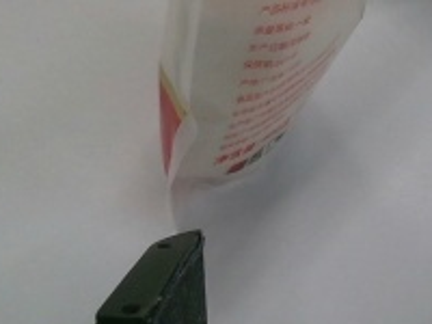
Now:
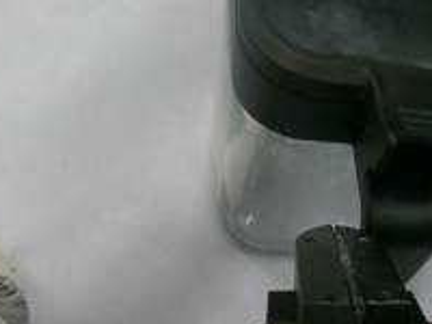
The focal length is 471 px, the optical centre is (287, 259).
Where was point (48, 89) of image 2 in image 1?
out of view
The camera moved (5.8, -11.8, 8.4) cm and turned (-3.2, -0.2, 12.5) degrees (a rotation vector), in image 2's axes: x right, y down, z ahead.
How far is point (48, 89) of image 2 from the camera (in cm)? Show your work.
Same point in image 1: out of view, so can't triangulate
Depth by eye ≈ 18.0 cm
